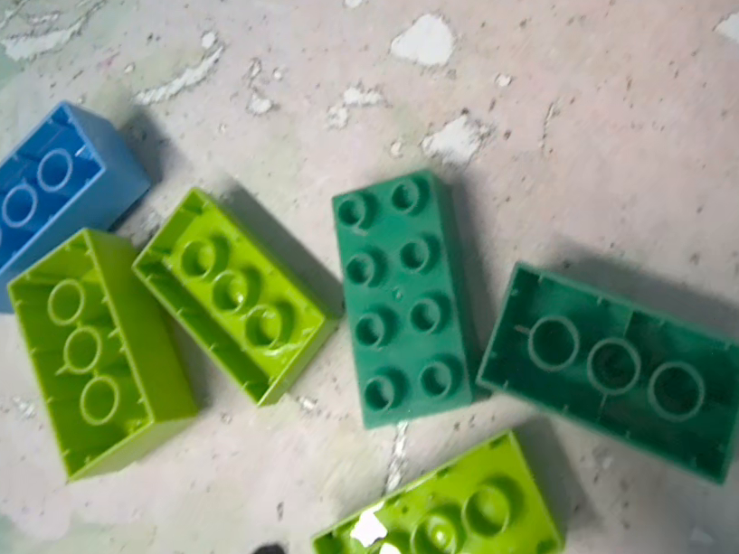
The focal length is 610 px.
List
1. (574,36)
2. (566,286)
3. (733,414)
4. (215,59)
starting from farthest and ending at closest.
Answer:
(215,59), (574,36), (566,286), (733,414)

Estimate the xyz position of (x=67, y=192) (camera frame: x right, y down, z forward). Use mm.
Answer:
(-95, -27, 225)

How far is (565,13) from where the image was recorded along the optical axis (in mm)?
183

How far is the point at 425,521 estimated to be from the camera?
174 millimetres

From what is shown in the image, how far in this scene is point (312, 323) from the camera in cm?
19.7

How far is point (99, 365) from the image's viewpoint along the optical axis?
0.691 ft

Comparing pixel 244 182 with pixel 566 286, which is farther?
pixel 244 182

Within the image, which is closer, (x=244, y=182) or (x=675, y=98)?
(x=675, y=98)

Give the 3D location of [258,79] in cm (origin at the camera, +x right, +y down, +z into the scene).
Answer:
(-3.7, -6.6, 22.7)

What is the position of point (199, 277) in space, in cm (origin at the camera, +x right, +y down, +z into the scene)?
(-5.1, 0.0, 21.1)

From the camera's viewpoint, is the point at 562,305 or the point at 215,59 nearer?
the point at 562,305

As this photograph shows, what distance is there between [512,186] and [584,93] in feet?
0.117

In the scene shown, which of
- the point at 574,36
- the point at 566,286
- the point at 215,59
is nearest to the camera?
the point at 566,286

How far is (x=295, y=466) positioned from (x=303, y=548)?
2.2 cm

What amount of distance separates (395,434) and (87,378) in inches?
3.88

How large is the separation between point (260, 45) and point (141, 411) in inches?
4.74

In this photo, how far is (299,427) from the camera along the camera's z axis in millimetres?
204

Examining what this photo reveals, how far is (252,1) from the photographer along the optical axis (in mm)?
232

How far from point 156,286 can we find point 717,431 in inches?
6.70

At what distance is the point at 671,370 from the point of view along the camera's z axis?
5.74 inches

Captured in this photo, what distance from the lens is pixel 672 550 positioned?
0.509ft

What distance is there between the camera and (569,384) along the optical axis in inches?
6.13

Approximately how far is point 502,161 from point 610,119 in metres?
0.035
